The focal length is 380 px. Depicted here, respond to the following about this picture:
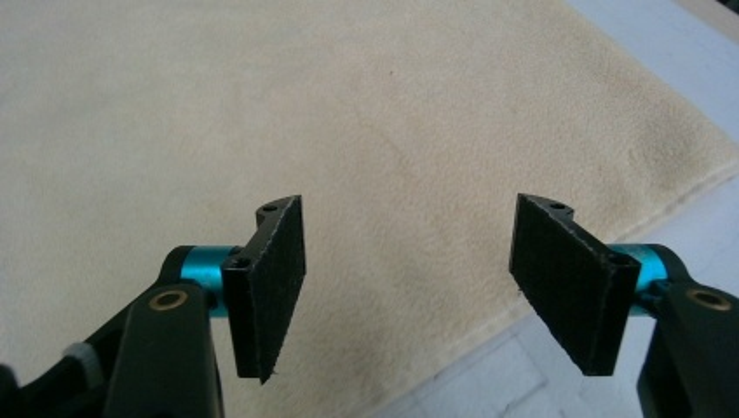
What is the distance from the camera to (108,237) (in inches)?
6.39

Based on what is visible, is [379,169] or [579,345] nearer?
[579,345]

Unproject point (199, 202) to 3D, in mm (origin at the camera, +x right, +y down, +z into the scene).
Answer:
(-77, -3, 173)

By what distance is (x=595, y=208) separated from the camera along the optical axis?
7.26 inches

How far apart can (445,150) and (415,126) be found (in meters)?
0.021

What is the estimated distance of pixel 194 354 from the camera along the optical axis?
0.175 feet

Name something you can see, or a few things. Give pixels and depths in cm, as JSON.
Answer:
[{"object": "towel", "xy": [393, 131], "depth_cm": 20.0}]

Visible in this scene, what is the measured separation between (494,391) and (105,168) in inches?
7.78

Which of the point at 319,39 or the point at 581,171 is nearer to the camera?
the point at 581,171

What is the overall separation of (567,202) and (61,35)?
297mm

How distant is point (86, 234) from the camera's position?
0.533 feet

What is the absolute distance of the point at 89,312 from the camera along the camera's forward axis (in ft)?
0.482

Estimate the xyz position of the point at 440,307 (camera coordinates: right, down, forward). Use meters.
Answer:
(0.029, 0.041, 0.157)

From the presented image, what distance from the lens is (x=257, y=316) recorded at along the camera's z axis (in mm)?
70

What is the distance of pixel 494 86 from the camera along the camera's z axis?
0.722 feet

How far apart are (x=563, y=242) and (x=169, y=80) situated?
21.2 centimetres

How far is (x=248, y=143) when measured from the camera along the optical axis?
0.622ft

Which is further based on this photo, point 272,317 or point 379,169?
point 379,169
